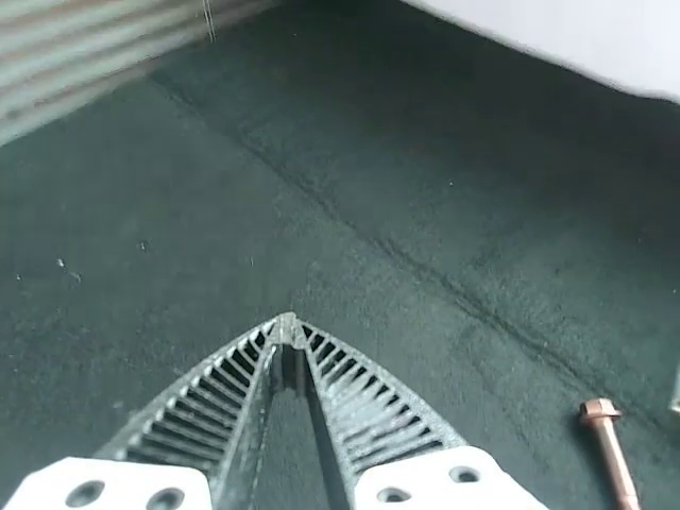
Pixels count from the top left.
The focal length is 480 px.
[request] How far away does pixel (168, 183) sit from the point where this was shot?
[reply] 35.4 cm
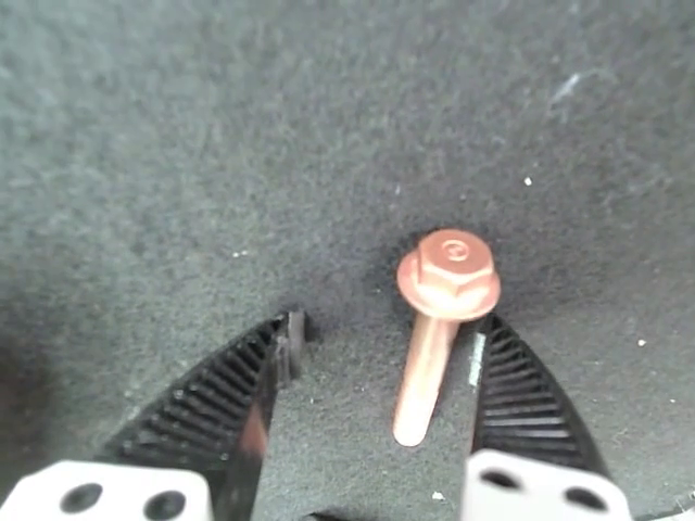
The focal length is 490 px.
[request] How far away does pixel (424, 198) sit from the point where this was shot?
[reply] 11.5 cm
